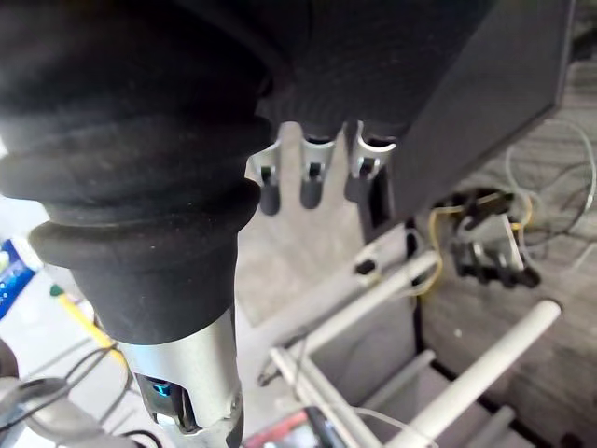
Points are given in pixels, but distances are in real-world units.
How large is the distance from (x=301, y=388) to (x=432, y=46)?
0.96 m

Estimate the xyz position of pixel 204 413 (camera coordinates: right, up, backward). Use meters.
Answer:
(-0.023, -0.047, -0.076)

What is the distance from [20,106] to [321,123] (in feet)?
0.23

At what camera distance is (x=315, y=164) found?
0.470 ft

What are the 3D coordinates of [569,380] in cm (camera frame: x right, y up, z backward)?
(86.2, -44.4, -86.0)

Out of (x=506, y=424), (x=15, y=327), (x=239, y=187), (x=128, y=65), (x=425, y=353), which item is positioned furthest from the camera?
(x=425, y=353)

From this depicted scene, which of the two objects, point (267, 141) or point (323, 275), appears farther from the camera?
point (323, 275)

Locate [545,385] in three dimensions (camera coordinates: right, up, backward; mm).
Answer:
(858, -502, -945)

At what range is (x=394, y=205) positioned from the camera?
11.76 inches

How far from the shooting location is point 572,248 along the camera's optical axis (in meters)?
0.69

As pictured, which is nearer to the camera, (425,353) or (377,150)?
(377,150)

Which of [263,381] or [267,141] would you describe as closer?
[267,141]

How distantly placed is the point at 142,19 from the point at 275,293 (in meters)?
0.23

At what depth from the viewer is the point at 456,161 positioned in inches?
12.66

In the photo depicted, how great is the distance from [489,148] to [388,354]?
3.840ft

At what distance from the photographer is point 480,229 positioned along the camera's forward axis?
82.2 centimetres

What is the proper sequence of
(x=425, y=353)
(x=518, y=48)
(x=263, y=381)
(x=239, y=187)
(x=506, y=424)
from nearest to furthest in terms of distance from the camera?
(x=239, y=187), (x=518, y=48), (x=263, y=381), (x=506, y=424), (x=425, y=353)

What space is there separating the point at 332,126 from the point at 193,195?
61 mm

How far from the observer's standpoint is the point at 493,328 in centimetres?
100.4

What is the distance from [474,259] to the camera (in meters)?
0.88

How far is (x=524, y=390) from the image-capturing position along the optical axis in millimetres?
1031

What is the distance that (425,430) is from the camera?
713 millimetres

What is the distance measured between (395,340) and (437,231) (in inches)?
23.01
